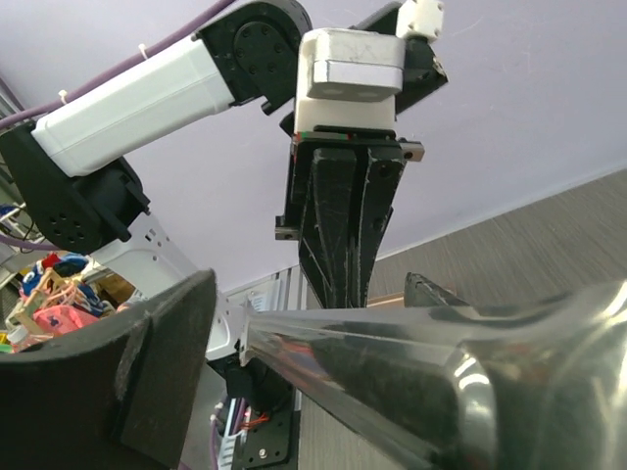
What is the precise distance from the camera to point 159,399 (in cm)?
9.6

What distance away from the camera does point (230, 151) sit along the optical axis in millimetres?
687

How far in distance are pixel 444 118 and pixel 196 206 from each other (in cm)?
48.4

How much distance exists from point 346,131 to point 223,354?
0.35m

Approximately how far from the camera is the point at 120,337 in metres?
0.08

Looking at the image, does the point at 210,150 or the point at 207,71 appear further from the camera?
the point at 210,150

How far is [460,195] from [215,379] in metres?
0.56

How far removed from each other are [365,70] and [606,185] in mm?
611

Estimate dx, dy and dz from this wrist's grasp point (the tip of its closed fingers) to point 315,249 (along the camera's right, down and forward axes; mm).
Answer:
(3, -8, 109)

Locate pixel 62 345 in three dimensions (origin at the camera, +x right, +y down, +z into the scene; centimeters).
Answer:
(-4.9, 2.1, 7.3)

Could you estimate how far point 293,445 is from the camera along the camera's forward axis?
50.0cm

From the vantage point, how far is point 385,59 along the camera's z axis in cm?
17.3

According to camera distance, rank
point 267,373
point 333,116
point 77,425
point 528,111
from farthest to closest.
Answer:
1. point 528,111
2. point 267,373
3. point 333,116
4. point 77,425

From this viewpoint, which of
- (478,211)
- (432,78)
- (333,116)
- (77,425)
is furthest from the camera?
(478,211)

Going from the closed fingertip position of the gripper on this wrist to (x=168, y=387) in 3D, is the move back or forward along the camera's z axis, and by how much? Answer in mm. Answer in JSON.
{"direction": "back", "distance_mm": 47}

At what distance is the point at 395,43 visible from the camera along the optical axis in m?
0.17

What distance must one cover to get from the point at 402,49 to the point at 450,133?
20.66 inches

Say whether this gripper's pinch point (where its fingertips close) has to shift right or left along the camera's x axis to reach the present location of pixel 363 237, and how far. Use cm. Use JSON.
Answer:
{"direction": "right", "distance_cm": 3.2}

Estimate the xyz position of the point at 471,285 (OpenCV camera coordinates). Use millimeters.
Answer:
(234, 76, 571)

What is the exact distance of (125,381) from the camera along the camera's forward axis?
0.08 m

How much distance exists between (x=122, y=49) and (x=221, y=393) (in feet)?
1.90

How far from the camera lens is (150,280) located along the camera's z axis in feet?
1.37

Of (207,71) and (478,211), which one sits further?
(478,211)

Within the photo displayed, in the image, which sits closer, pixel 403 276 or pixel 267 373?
pixel 267 373

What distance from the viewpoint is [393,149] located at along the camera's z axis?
0.22 m

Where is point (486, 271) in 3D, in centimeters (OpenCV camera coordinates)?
(25.9, 5.6, 57.8)

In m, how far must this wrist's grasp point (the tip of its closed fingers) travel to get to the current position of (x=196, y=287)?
0.04
